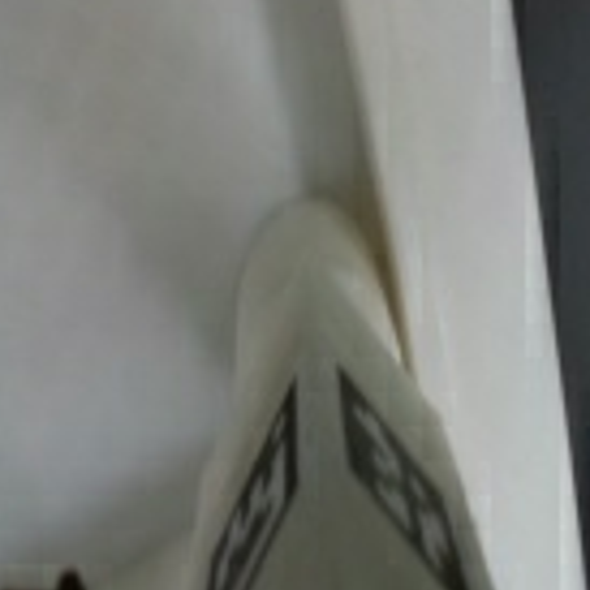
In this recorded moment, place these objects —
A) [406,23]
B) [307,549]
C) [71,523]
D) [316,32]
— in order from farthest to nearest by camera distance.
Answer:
[71,523], [316,32], [406,23], [307,549]

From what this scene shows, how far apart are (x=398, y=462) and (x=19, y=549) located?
113mm

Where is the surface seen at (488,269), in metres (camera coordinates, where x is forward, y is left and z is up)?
(0.129, -0.037, 0.003)

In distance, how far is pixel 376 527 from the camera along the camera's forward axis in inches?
2.85

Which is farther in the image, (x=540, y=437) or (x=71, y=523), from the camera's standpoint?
(x=71, y=523)

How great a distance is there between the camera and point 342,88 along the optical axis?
0.481 ft

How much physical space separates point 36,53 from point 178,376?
49mm

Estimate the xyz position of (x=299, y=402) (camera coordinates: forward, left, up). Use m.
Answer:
(0.086, -0.001, -0.008)

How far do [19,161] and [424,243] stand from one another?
0.086 meters

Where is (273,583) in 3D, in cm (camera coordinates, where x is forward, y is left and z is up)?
(7.1, 0.2, -1.7)

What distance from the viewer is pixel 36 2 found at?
0.140 meters

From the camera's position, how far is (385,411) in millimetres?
96

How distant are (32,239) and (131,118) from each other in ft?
0.088

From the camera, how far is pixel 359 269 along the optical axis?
0.134m

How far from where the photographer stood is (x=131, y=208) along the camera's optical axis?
5.92 inches

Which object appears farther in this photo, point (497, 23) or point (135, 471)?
point (135, 471)

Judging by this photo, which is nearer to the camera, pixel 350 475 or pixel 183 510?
pixel 350 475

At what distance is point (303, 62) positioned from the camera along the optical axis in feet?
0.476

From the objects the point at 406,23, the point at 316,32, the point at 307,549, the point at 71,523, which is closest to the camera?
the point at 307,549

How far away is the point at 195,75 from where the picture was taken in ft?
0.475

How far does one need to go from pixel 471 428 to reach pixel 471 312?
0.57 inches

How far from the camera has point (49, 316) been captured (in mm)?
155
